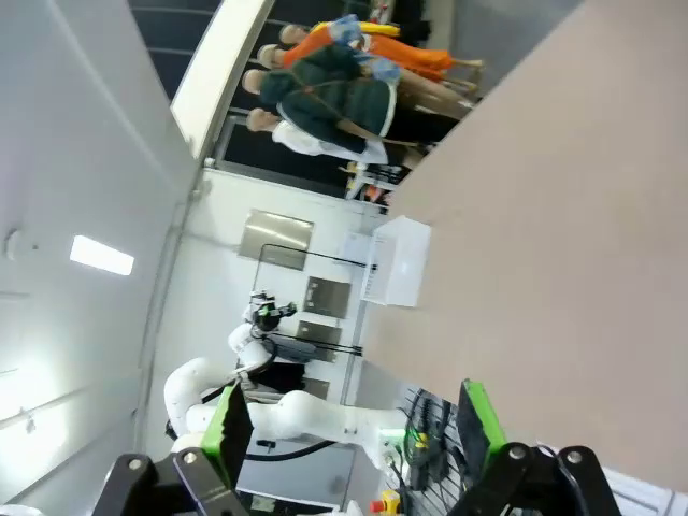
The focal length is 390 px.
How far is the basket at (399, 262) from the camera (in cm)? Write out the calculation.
Real span ≈ 19.9 cm
Edge pixels: (388, 305), (406, 217)
Apparent span = √((406 - 388)² + (305 - 217)²) = 90 px
Distance = focal length × real span / apparent span = 390 × 19.9 / 90 = 86.2 cm
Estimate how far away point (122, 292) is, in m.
2.980
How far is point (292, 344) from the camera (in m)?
4.111
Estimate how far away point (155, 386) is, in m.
3.874
